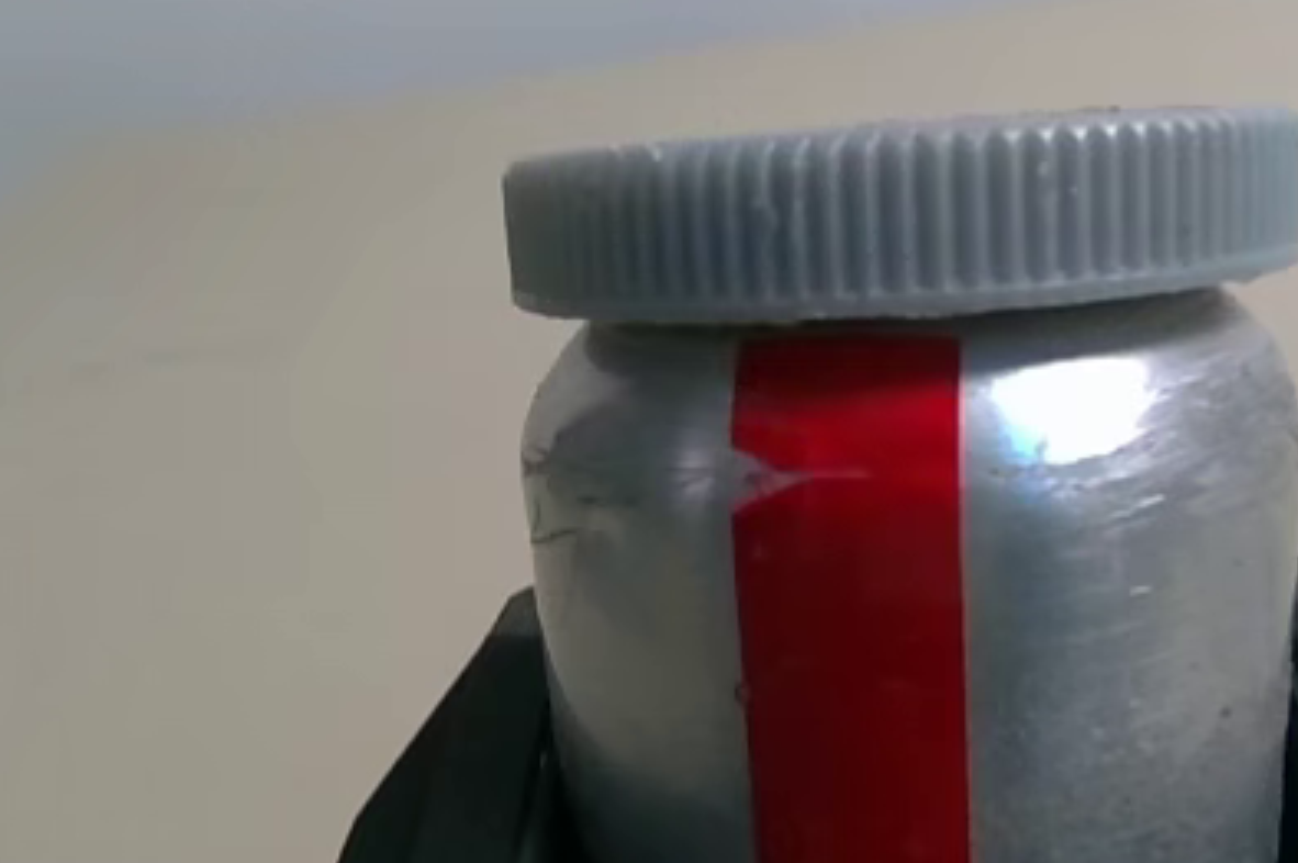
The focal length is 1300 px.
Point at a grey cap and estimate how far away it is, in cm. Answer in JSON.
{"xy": [1036, 209], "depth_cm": 6.9}
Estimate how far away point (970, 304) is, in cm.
7.1
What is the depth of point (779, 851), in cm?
7.9
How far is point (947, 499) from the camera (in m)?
0.072
